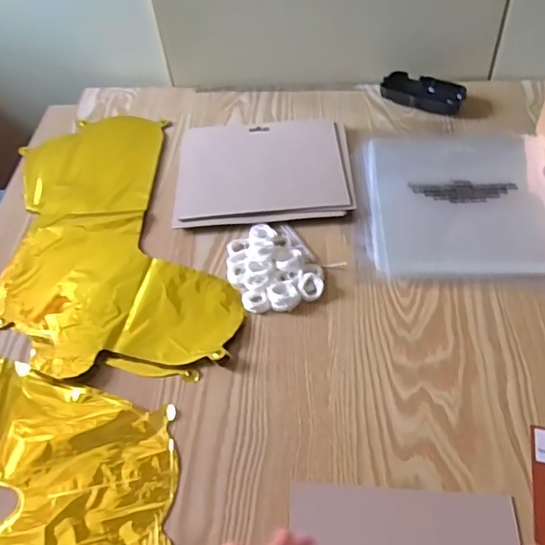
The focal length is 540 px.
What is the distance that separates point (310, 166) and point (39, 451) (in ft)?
1.394

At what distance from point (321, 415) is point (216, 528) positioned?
12.3 centimetres

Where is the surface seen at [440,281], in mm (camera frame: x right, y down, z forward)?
(169, 10, 550)

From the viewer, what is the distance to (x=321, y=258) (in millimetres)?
583

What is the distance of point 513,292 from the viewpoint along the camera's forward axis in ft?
1.754

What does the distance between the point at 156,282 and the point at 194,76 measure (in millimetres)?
387

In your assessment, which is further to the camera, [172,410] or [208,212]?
[208,212]

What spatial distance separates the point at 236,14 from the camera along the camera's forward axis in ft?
2.496

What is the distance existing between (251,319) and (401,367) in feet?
0.491

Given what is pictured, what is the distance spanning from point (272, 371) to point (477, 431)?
180 mm

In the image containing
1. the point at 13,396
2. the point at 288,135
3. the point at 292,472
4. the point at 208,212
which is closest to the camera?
the point at 292,472

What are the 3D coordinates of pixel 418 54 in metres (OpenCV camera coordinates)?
(0.210, -0.313, 0.782)

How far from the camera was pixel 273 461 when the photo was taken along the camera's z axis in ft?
1.453

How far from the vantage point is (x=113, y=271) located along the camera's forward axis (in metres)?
0.584

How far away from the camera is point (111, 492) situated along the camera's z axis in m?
0.435

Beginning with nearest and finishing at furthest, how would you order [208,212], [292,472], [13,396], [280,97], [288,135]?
[292,472] < [13,396] < [208,212] < [288,135] < [280,97]

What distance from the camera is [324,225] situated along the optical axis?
2.010 feet

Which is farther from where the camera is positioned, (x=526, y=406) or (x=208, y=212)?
(x=208, y=212)

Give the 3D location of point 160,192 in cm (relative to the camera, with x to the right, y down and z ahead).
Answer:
(-13.8, -9.8, 67.3)

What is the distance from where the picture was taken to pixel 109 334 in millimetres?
528

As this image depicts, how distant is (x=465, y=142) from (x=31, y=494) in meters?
0.621

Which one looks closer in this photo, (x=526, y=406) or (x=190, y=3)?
(x=526, y=406)

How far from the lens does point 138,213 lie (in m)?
0.648
